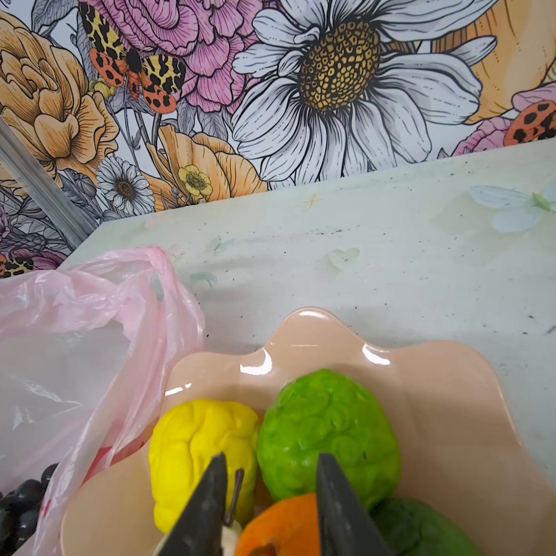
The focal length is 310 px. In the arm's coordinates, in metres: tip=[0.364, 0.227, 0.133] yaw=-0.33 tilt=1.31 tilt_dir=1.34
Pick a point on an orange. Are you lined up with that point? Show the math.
Orange: at (283, 524)
Where the gripper would land, going straight down: (297, 503)
Offset right in the image ~ -0.004 m
Offset up in the image ~ -0.007 m
Image right, in the arm's axes = (cos(yaw), sin(yaw)) = (cos(-0.33), sin(-0.33)) = (0.946, -0.324)
Image up, in the arm's axes = (-sin(yaw), cos(yaw)) = (0.324, 0.946)
Move = offset right * image right + offset up * image up = -0.004 * (0.946, -0.324) + (-0.007) * (0.324, 0.946) = (-0.006, -0.005) m
Goal = tip + move = (0.364, 0.227) + (-0.006, -0.005) = (0.358, 0.222) m
Distance to move = sqrt((-0.006)**2 + (-0.005)**2) = 0.008 m
Lined up (within 0.02 m)? 0.008 < 0.02, so yes
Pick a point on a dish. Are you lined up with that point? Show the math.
Dish: at (461, 409)
Where the gripper would land, going straight down: (297, 503)
Offset right in the image ~ 0.076 m
Offset up in the image ~ 0.043 m
Image right, in the arm's axes = (cos(yaw), sin(yaw)) = (cos(-0.33), sin(-0.33)) = (0.946, -0.324)
Image up, in the arm's axes = (-sin(yaw), cos(yaw)) = (0.324, 0.946)
Move = offset right * image right + offset up * image up = 0.076 * (0.946, -0.324) + 0.043 * (0.324, 0.946) = (0.086, 0.016) m
Goal = tip + move = (0.364, 0.227) + (0.086, 0.016) = (0.450, 0.243) m
Distance to move = sqrt(0.086**2 + 0.016**2) = 0.087 m
Lined up (within 0.02 m)? 0.087 >= 0.02, so no
